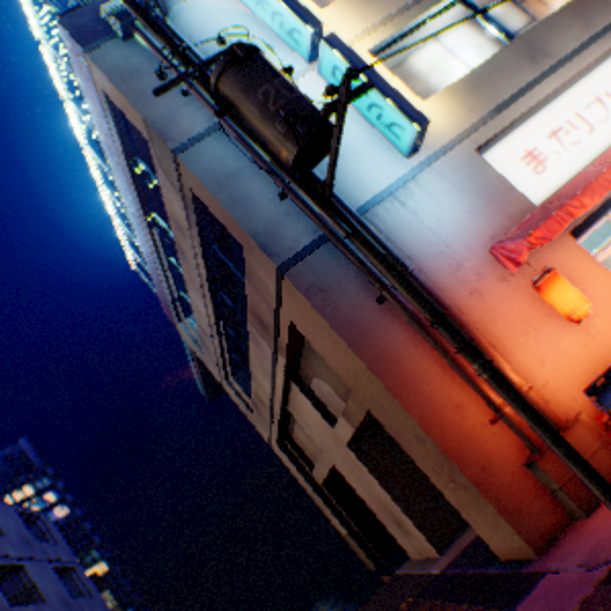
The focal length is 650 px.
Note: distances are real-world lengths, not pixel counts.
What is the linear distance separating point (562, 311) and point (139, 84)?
857 cm

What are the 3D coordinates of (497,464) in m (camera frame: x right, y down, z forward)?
(2.87, 2.35, 9.96)

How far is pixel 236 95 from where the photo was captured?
7948 mm

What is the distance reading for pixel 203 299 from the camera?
1827 centimetres

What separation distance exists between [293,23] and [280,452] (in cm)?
1659

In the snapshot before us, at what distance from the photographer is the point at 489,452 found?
394 inches

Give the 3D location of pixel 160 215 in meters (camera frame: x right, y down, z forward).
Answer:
(-4.11, -2.59, 18.37)

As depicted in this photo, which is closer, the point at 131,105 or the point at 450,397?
the point at 450,397

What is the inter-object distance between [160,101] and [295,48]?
2840 millimetres

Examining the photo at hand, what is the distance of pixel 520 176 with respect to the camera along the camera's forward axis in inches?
480

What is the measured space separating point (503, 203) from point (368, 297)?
314 cm

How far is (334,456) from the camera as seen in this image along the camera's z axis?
1851cm

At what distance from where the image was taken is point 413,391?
33.8ft

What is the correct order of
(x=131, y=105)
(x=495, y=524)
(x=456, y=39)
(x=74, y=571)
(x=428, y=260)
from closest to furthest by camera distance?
(x=495, y=524) < (x=428, y=260) < (x=131, y=105) < (x=456, y=39) < (x=74, y=571)

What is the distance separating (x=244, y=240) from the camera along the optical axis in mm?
11510

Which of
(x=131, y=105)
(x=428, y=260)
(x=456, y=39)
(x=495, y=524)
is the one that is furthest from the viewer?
(x=456, y=39)

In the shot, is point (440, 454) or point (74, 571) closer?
point (440, 454)

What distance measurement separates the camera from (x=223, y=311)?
61.7ft

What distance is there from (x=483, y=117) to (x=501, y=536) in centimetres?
744

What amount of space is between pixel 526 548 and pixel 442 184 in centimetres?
609

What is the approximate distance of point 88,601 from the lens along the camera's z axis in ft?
98.9

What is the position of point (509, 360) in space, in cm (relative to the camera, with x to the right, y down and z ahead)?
(327, 86, 1058)

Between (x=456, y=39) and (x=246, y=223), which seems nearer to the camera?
(x=246, y=223)
